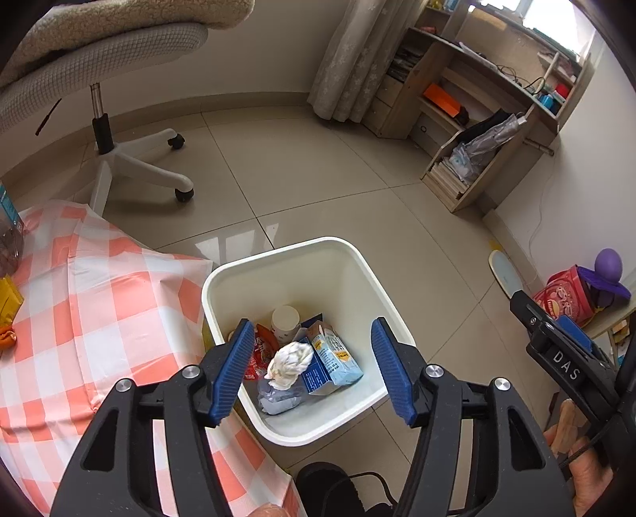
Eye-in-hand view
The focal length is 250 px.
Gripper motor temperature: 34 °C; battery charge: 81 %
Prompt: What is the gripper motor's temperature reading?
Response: The gripper motor's temperature reading is 34 °C.

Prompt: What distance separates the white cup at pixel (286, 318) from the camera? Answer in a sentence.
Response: The estimated depth of the white cup at pixel (286, 318) from the camera is 17.9 inches.

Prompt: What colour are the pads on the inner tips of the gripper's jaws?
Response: The pads on the gripper's tips are blue.

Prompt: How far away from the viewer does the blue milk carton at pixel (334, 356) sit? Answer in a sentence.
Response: Seen from the camera, the blue milk carton at pixel (334, 356) lies at a depth of 14.7 inches.

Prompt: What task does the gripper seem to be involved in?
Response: It seems to be clearing up rubbish by putting it into a bin.

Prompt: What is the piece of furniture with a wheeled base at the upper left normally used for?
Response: It is a chair, normally used for sitting on.

